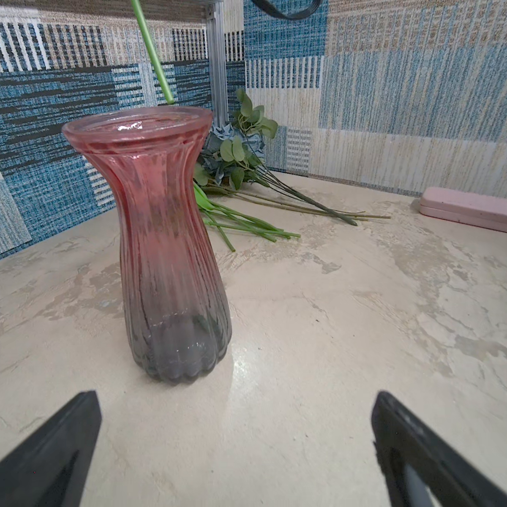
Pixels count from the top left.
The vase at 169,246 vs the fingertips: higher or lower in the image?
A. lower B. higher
B. higher
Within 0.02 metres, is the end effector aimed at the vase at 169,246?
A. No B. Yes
A. No
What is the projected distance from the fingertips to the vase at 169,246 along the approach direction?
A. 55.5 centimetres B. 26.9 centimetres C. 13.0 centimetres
C. 13.0 centimetres
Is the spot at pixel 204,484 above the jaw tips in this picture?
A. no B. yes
A. no
